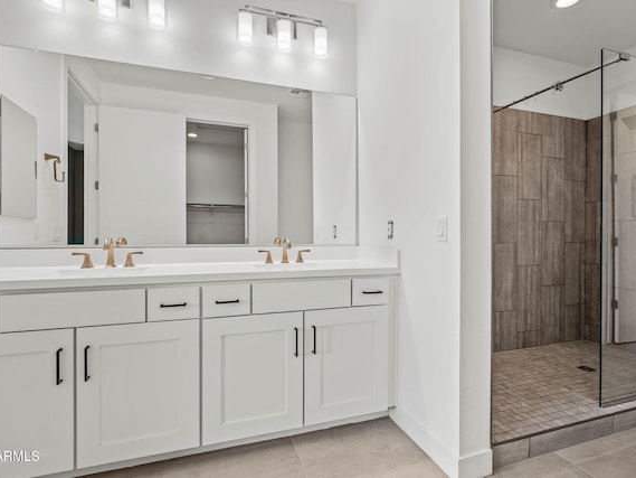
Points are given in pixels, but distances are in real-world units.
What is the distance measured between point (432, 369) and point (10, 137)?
242 cm

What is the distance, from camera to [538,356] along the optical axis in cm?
283

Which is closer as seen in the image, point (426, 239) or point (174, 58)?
point (426, 239)

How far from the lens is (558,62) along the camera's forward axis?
3104mm

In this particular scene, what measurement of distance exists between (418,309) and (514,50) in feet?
8.27

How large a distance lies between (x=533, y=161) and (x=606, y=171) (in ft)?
2.70

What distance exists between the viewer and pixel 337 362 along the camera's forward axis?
6.02ft

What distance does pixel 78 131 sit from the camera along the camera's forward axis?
1946mm

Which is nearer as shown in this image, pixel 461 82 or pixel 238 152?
pixel 461 82

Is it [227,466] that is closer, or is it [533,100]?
[227,466]

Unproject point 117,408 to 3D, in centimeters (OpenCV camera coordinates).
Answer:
(-84, 71, 149)

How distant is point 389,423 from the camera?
1.97m

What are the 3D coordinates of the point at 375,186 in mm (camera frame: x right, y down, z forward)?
(362, -333, 2260)

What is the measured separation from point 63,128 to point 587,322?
4.22m

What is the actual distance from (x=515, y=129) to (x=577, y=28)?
77 centimetres

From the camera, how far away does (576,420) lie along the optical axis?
1814mm

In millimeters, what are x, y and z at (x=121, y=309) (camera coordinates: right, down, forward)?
(-828, 297, 1493)

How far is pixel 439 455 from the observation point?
1616 millimetres

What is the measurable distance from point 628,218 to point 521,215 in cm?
76

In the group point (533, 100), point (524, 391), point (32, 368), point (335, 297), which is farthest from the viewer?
point (533, 100)

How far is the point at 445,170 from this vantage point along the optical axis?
62.7 inches

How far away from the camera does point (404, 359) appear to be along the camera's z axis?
192 centimetres

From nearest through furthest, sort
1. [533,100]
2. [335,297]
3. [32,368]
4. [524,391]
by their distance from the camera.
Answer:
[32,368] < [335,297] < [524,391] < [533,100]
